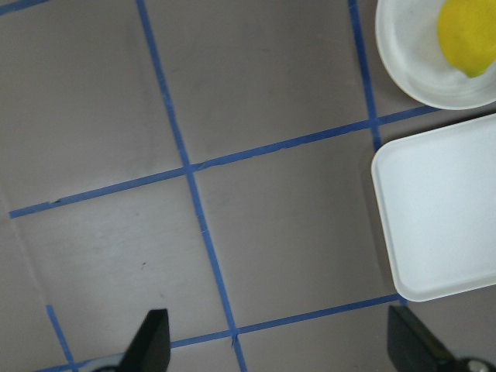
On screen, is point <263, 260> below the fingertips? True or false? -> False.
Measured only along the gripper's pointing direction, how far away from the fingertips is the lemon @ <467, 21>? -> 22.4 cm.
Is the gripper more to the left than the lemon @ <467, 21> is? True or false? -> True.
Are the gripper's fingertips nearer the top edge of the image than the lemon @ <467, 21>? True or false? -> False.
